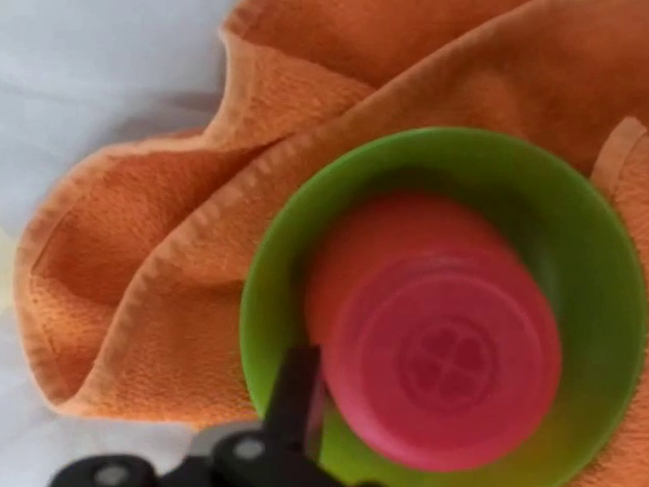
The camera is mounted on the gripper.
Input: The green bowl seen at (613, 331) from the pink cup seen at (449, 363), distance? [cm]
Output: About 7.4 centimeters.
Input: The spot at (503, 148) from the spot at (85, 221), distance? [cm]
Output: About 13.1 centimeters.
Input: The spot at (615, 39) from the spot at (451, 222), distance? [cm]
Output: About 9.6 centimeters.
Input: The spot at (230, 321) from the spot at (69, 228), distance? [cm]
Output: About 5.7 centimeters.
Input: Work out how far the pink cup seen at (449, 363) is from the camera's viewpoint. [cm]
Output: Around 18.8 centimeters.
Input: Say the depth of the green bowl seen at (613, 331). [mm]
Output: Approximately 232 millimeters.
